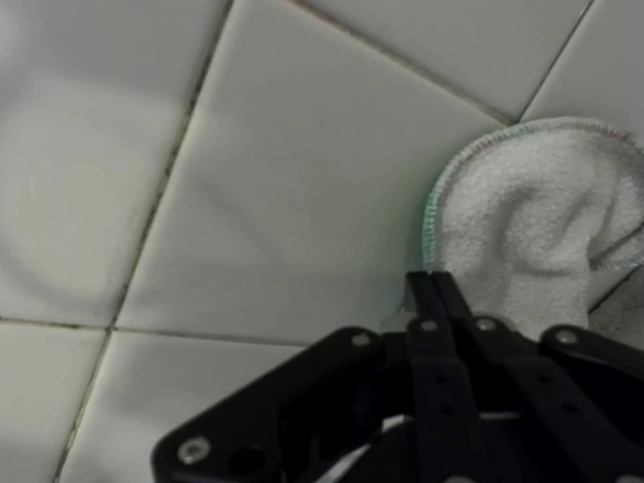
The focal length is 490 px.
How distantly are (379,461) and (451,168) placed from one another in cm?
11.4

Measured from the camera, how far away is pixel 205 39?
0.414ft

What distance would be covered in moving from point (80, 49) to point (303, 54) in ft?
0.18

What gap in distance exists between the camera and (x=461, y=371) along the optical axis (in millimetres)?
99

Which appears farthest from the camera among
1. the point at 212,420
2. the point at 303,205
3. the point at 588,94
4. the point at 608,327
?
the point at 608,327

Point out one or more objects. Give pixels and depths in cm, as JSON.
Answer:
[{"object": "rag", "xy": [535, 195], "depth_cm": 17.8}]

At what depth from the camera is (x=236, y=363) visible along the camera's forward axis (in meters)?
0.19

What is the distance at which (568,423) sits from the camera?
82 millimetres

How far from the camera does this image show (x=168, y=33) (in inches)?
4.83

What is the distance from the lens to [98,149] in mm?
131

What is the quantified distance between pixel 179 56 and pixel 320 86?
0.04m

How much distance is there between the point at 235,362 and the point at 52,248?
0.08 meters

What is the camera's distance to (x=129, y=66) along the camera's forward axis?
12.3 cm

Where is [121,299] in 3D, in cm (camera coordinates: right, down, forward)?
(-6.3, 1.8, 15.8)

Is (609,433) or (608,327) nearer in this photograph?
(609,433)

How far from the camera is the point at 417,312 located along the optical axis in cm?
14.0

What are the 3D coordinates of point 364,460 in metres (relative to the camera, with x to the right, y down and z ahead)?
(0.008, 0.038, 0.086)

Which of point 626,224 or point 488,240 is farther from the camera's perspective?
point 626,224
